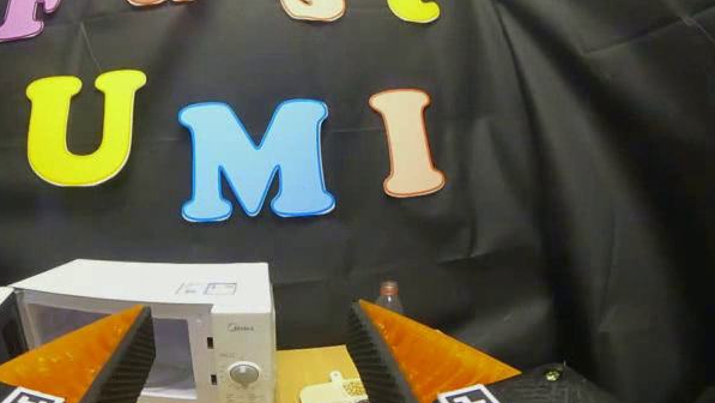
The distance between the camera and the microwave near (210,334) comes out to 474 millimetres.
The photo places the surface at (456,46) at a depth of 985 millimetres.
The camera is separated from the surface at (198,158) by 796 millimetres.
When the surface at (301,197) and the surface at (232,356) are compared by camera distance, the farther is the surface at (301,197).
Measured from the camera, the surface at (382,220) is 917 millimetres away.
The camera is separated from the surface at (502,124) by 979 millimetres.
